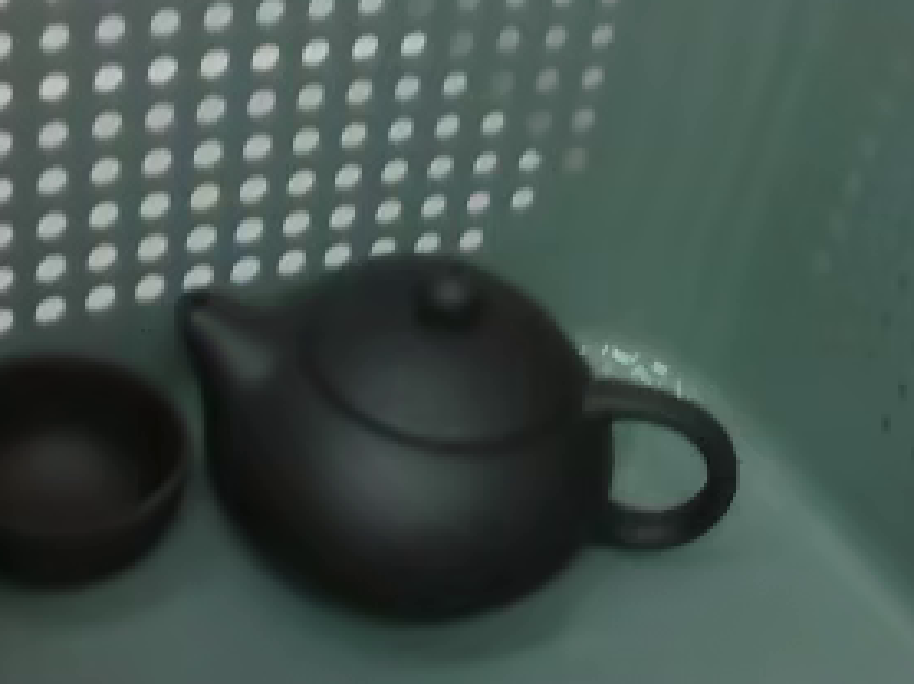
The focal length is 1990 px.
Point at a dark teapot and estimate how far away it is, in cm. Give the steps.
Position in the image: (406, 422)
Endpoints: (211, 475), (667, 395)
Span in the image = √((667 - 211)² + (475 - 395)²) = 463 px
Physical span ≈ 9.5 cm
Distance = focal length · physical span / span in the image = 1990 · 9.5 / 463 = 40.8 cm
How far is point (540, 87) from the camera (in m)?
0.411
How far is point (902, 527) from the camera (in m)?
0.434
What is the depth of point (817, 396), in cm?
45.0
